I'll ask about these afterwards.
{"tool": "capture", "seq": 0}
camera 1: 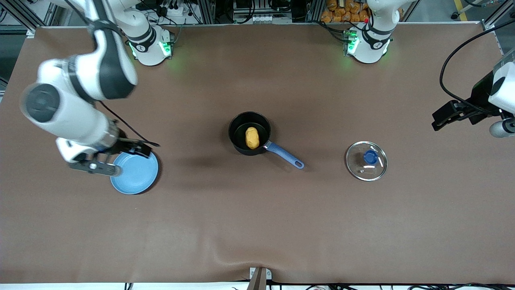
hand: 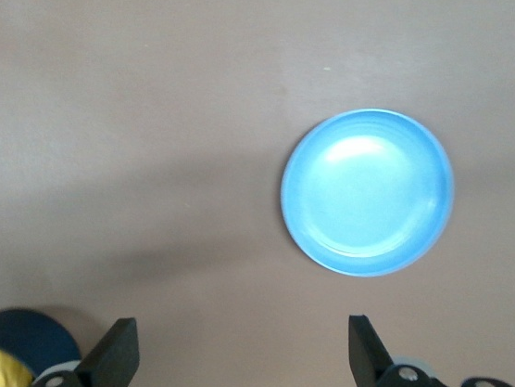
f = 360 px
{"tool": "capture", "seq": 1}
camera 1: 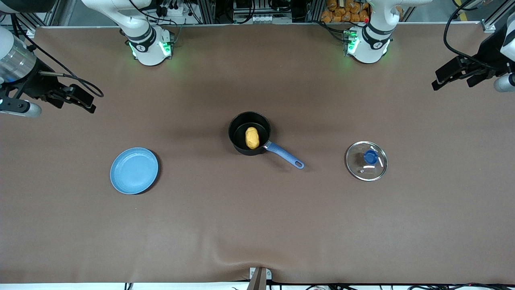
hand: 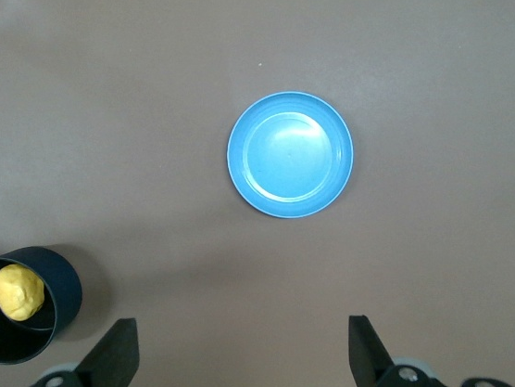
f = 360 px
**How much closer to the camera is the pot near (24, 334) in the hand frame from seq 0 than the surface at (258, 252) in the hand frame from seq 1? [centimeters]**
17.8 centimetres

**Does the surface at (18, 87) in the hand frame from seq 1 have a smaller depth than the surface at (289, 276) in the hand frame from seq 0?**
no

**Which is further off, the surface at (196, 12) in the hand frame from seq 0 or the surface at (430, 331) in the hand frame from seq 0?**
the surface at (430, 331) in the hand frame from seq 0

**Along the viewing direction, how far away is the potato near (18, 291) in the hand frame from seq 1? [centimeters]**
58.3 centimetres

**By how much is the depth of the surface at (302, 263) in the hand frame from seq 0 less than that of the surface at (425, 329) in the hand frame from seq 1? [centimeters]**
15.4 centimetres

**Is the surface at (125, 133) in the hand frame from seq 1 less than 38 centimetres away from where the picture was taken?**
no

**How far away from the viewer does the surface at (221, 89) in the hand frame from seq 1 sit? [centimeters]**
57.7 centimetres

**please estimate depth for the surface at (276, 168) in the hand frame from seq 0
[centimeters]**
43.3 centimetres

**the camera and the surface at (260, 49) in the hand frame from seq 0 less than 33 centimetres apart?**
no

